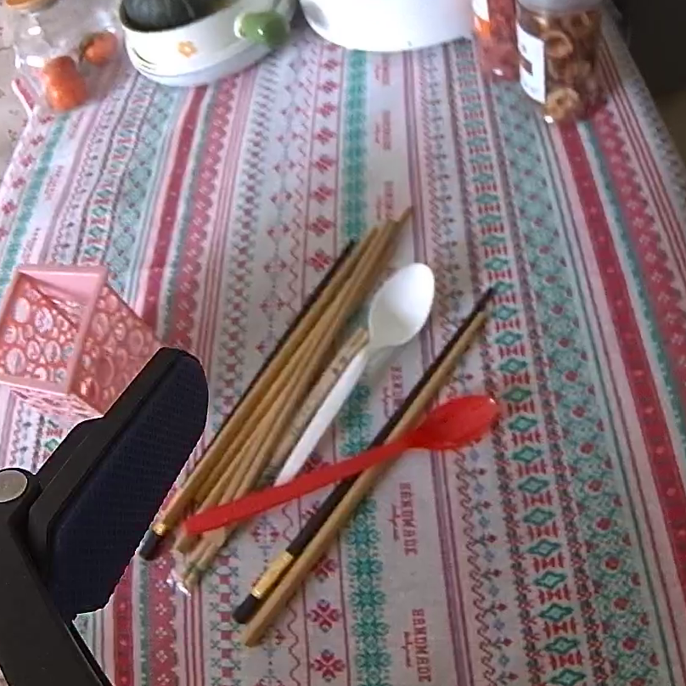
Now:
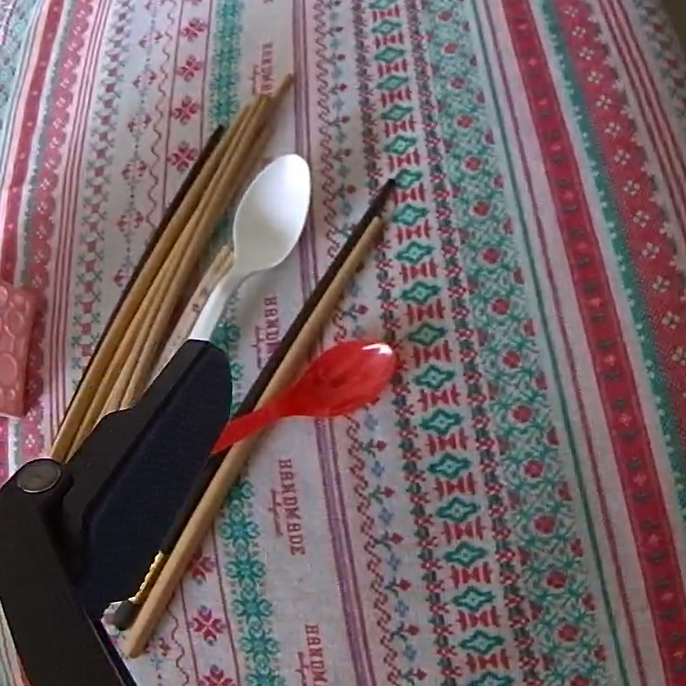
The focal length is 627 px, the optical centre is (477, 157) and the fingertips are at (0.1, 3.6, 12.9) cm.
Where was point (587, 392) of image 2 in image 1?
[632, 432]
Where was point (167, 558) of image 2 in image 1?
[296, 560]
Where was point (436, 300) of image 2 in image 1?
[525, 372]
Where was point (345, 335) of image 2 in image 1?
[456, 394]
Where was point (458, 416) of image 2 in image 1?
[539, 450]
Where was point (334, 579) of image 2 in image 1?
[439, 571]
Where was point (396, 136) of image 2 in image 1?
[494, 257]
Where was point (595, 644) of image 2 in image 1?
[640, 612]
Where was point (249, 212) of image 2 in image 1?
[381, 305]
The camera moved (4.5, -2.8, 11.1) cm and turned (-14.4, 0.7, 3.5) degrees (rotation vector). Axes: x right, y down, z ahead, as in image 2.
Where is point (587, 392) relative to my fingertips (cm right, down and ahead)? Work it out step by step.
Match in image 1: (632, 432)
Lens distortion: too large to triangulate
Depth ~ 22.7 cm
Right of the camera ~ 4.2 cm
Down from the camera ~ 9.1 cm
Offset = (right, down, depth) - fingertips = (4.2, 9.1, 22.7) - (0.1, 3.6, 12.9) = (4.1, 5.5, 9.8) cm
Between the fingers? no
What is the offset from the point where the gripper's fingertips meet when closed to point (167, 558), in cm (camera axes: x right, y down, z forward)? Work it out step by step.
Match in image 1: (296, 560)
Lens distortion: too large to triangulate
Depth ~ 20.6 cm
Right of the camera ~ -13.5 cm
Down from the camera ~ 17.4 cm
Offset = (right, down, depth) - fingertips = (-13.5, 17.4, 20.6) - (0.1, 3.6, 12.9) = (-13.6, 13.8, 7.7) cm
Between the fingers? no
